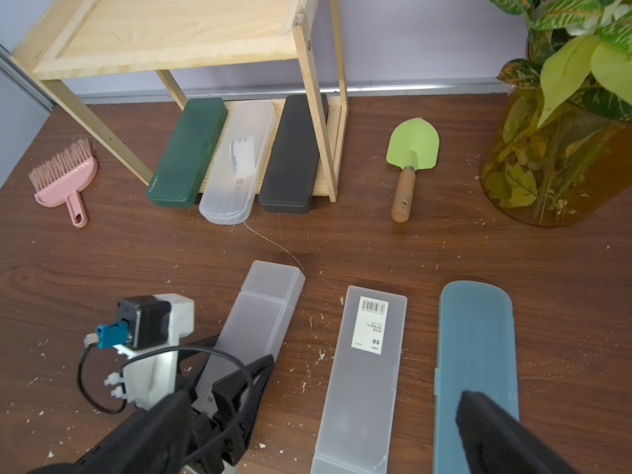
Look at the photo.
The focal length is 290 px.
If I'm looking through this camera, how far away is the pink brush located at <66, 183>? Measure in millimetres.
569 mm
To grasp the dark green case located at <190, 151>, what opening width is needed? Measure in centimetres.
8.3 cm
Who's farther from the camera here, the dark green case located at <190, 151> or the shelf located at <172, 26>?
the dark green case
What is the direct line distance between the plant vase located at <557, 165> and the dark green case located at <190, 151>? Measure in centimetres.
49.7 cm
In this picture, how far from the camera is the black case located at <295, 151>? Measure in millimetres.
439 mm
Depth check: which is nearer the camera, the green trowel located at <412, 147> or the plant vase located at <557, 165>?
the plant vase
